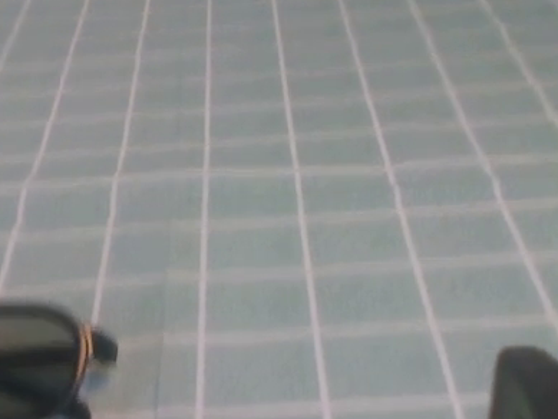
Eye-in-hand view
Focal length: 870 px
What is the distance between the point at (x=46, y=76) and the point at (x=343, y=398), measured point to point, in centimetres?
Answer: 38.2 cm
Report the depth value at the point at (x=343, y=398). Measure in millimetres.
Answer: 355 mm
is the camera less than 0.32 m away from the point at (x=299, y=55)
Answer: nope
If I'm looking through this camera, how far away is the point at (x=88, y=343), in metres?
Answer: 0.361 m
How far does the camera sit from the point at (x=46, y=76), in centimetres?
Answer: 63.3 cm
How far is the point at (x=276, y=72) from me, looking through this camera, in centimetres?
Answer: 61.6 cm
